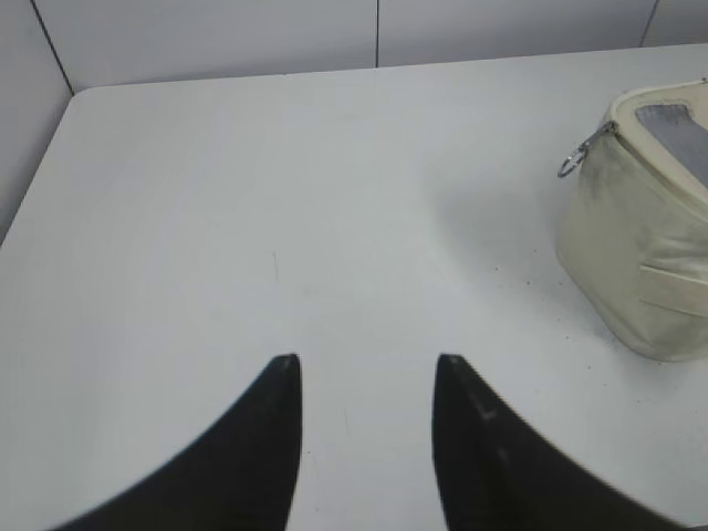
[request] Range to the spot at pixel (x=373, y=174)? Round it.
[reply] Approximately 22 inches.
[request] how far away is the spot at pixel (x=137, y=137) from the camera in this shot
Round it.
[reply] Approximately 23 inches.
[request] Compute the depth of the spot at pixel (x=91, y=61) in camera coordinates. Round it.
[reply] Approximately 26 inches.
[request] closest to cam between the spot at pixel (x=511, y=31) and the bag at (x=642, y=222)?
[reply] The bag at (x=642, y=222).
